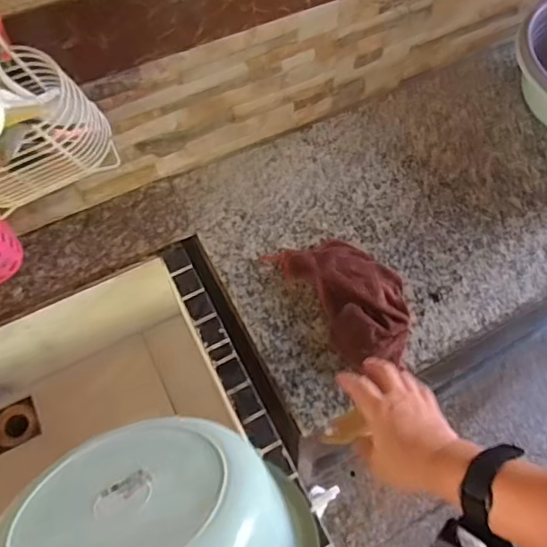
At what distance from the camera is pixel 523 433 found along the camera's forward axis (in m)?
1.400

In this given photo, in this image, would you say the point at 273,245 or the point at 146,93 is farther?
the point at 273,245

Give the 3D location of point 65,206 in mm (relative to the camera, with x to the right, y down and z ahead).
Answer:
(-285, -93, 767)

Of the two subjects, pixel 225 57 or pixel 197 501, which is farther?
pixel 225 57

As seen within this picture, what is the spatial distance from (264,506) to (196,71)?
19.89 inches

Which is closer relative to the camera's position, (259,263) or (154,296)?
(259,263)

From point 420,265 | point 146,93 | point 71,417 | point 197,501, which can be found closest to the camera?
point 197,501

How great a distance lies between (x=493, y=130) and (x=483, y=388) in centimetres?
81.4

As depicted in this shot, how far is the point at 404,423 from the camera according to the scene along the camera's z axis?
1.641 feet

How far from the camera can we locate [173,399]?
0.887 metres

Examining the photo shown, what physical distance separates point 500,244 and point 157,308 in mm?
548

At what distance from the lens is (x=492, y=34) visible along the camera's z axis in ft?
3.091

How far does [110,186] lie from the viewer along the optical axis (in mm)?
784

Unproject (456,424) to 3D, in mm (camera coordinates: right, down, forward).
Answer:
(475, 390, 1390)

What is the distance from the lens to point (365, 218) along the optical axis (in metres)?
0.786

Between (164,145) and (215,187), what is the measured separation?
0.099 metres

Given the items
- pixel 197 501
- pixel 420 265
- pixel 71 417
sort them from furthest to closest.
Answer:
pixel 71 417, pixel 420 265, pixel 197 501

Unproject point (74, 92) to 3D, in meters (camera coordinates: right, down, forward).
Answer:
(-0.190, -0.174, 0.526)

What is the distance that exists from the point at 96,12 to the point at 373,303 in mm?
456

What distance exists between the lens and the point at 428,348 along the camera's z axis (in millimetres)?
692

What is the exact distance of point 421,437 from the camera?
1.575 feet

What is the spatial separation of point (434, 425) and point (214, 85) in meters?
0.500

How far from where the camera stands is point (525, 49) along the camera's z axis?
79.6 cm
